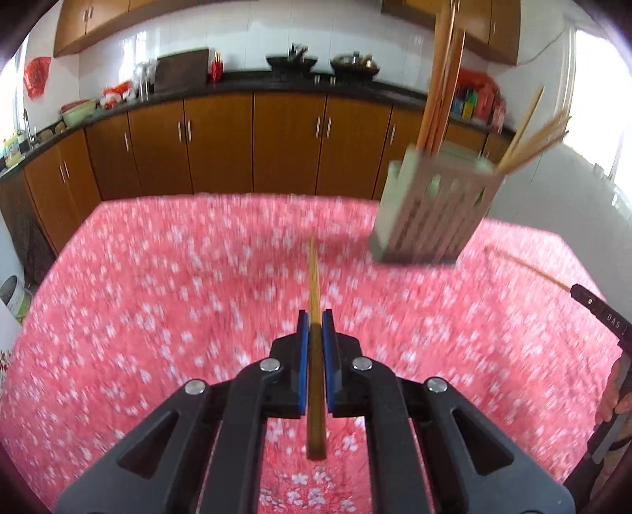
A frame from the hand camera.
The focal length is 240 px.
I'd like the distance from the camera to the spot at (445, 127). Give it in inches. approximately 6.2 inches
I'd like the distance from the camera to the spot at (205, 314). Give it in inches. approximately 8.2 inches
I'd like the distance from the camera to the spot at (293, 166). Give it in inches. approximately 52.3 inches
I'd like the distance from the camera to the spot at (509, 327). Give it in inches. approximately 8.9 inches
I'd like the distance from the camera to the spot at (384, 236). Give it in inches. approximately 10.6 inches
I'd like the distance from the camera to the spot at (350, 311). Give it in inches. approximately 9.1 inches
